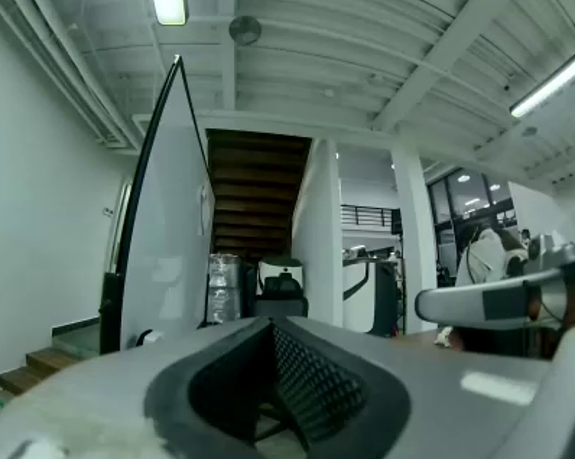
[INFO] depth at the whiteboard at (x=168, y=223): 56 centimeters
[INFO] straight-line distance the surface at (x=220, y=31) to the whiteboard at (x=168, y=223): 144 centimeters
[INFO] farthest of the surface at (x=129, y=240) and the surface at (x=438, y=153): the surface at (x=438, y=153)
